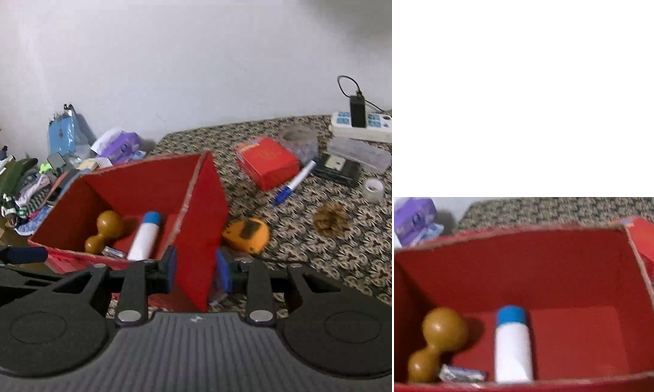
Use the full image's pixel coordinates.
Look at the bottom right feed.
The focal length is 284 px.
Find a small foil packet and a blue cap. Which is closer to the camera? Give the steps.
Small foil packet: at (461, 373), depth ~ 31.7 cm
Blue cap: at (511, 316), depth ~ 35.5 cm
Compare the depths: 31.7 < 35.5
Answer: small foil packet
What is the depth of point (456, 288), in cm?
35.7
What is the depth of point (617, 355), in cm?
33.3
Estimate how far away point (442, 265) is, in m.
0.326
